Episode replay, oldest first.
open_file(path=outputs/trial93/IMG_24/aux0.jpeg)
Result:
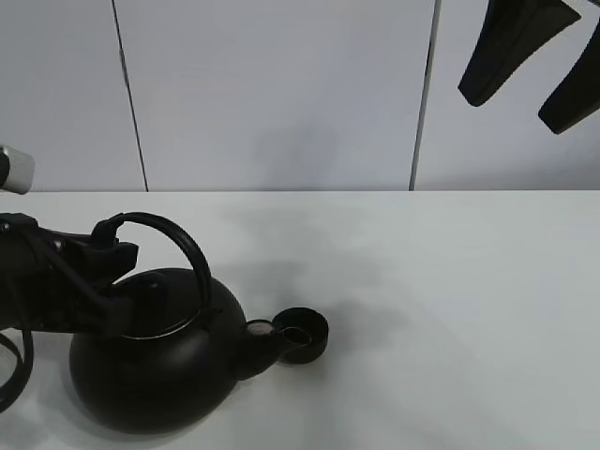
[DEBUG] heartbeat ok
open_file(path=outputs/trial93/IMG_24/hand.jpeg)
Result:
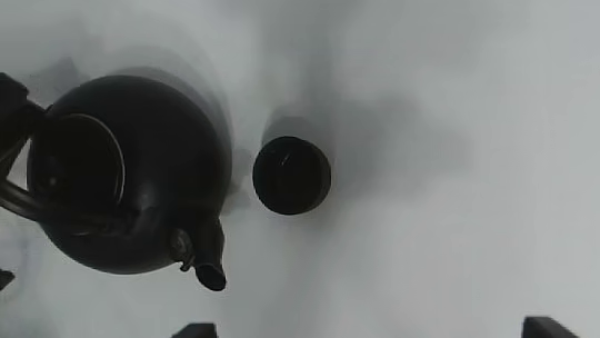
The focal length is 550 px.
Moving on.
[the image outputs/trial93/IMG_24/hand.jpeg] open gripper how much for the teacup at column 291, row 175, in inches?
Approx. 2 inches

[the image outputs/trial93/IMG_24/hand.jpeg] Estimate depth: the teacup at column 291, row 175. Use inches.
Approx. 15 inches

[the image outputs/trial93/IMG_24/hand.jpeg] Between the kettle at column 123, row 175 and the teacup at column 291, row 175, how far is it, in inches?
Approx. 4 inches

